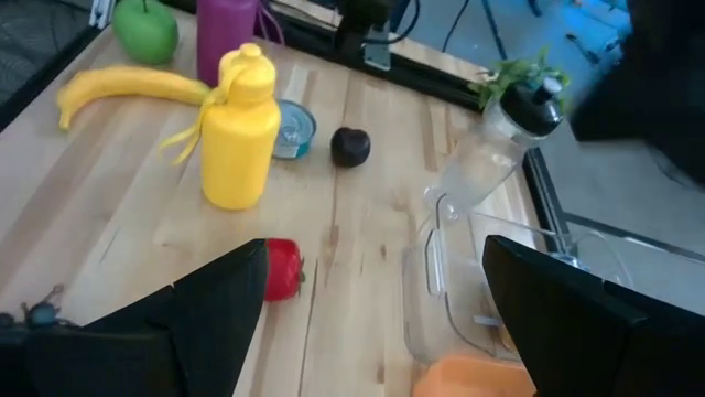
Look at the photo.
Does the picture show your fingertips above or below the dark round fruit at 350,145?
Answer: In the picture, the fingertips are below the dark round fruit at 350,145.
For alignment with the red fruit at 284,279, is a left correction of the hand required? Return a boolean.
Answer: true
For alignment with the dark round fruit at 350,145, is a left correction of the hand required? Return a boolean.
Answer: true
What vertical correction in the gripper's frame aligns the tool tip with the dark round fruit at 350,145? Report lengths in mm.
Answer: The gripper should go 50 mm down.
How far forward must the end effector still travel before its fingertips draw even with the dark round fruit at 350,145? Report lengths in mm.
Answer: The dark round fruit at 350,145 is 383 mm ahead.
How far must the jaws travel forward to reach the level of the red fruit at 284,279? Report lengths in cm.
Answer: Close to 19.3 cm.
